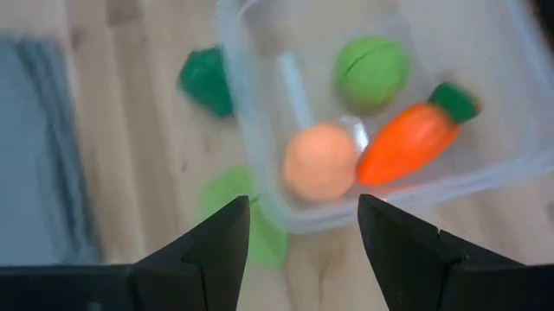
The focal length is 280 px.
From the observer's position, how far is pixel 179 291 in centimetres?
4.8

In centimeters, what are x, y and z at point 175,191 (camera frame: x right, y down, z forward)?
(-9.0, 3.0, 24.4)

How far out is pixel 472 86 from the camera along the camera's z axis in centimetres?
22.0

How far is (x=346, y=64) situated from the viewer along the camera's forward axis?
203 millimetres

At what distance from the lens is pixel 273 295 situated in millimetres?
220

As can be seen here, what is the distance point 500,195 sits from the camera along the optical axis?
206mm

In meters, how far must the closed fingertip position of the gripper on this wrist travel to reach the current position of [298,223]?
0.059

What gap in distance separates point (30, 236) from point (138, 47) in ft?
0.612

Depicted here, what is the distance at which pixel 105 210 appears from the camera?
9.88 inches

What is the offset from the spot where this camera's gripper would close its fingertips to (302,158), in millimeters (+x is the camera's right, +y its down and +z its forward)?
(5, -17, 74)

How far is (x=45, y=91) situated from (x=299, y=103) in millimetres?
243

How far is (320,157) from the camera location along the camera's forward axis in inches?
7.09

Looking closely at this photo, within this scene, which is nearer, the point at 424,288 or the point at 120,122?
the point at 424,288

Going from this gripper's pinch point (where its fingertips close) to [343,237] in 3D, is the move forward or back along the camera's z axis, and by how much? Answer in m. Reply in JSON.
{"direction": "forward", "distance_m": 0.109}

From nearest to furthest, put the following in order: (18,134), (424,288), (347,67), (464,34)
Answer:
(424,288) < (347,67) < (464,34) < (18,134)

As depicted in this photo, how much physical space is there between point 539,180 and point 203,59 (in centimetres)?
26.3

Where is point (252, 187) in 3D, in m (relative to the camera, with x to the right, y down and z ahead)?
(-0.019, 0.023, 0.208)

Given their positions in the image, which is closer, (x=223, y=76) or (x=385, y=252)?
(x=385, y=252)

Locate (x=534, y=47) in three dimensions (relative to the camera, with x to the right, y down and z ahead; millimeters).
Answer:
(199, -85, 217)

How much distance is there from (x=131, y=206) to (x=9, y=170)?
0.377 feet

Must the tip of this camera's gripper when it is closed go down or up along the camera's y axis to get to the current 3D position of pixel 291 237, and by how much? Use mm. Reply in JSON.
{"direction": "down", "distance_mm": 46}

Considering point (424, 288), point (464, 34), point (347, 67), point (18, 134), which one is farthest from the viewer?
point (18, 134)

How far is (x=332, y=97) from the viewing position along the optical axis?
0.236 metres

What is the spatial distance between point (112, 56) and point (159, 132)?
9.7cm

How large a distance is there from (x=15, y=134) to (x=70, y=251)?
13.1 centimetres

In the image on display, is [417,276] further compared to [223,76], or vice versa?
[223,76]

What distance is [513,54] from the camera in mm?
218
